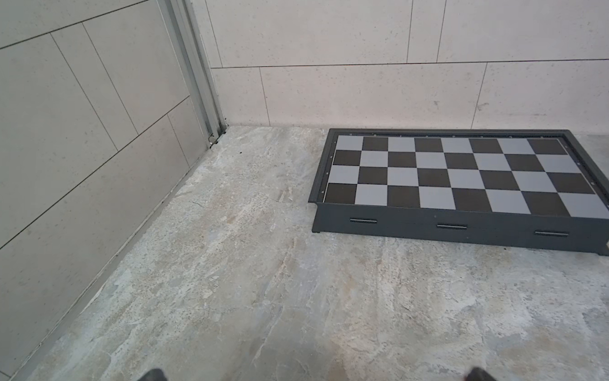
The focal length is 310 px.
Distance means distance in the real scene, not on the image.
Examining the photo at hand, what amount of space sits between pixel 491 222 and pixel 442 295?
0.232 ft

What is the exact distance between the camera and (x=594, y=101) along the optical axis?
0.375 m

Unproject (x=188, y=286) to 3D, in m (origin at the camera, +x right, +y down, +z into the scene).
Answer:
(-0.102, 0.079, 0.268)

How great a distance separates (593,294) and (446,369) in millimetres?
131

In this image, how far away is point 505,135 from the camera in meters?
0.314

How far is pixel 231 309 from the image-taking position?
9.65 inches

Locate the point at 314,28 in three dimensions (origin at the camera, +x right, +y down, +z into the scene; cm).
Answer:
(1.3, -20.0, 41.8)

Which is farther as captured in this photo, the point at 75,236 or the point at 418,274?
the point at 75,236

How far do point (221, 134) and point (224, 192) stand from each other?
201 mm

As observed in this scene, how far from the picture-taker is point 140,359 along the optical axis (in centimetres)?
22.2

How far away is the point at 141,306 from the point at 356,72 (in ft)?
1.209

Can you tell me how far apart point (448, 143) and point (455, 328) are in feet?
0.593

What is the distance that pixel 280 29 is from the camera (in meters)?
0.430

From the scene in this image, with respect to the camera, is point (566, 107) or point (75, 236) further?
point (566, 107)

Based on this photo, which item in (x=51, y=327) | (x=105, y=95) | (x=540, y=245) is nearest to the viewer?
(x=540, y=245)

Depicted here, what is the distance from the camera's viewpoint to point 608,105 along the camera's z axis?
373mm

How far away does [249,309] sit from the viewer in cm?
24.4

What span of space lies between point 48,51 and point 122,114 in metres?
0.089

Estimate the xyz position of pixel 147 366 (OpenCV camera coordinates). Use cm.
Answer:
(-11.4, 12.0, 21.9)

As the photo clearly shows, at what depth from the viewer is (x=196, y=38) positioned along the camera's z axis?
1.511 ft

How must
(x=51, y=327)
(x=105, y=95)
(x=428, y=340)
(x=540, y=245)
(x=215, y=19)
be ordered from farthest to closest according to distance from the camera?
(x=215, y=19) > (x=105, y=95) > (x=51, y=327) > (x=540, y=245) > (x=428, y=340)

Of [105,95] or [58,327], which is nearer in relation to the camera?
[58,327]

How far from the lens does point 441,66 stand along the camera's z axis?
401 millimetres
